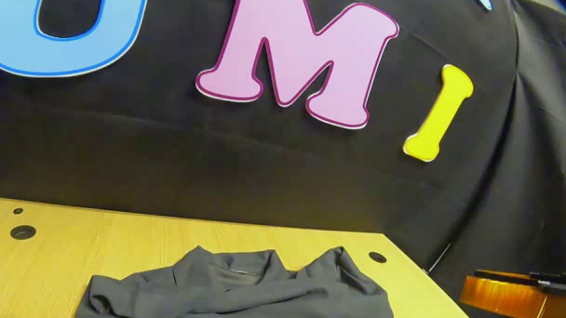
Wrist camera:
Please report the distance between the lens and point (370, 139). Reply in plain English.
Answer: Its depth is about 0.669 m.
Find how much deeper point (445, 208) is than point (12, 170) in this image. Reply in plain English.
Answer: About 0.449 m.
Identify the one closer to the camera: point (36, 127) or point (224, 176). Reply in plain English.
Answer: That would be point (36, 127).
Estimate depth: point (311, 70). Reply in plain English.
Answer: The depth is 0.545 m.
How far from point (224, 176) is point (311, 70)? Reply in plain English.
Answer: The distance is about 0.297 m.
